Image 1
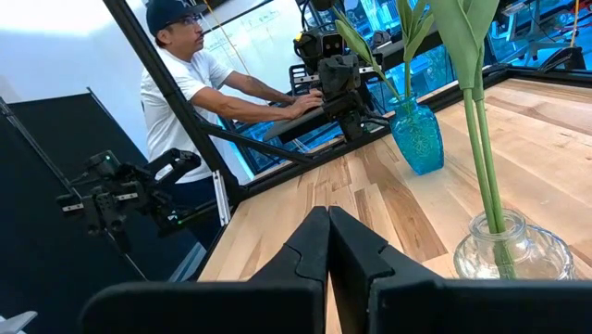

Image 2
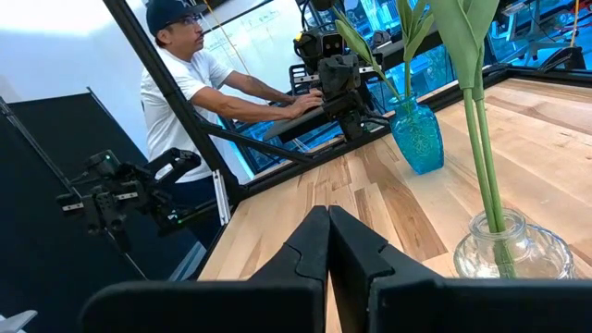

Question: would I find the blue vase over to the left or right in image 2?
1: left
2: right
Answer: 2

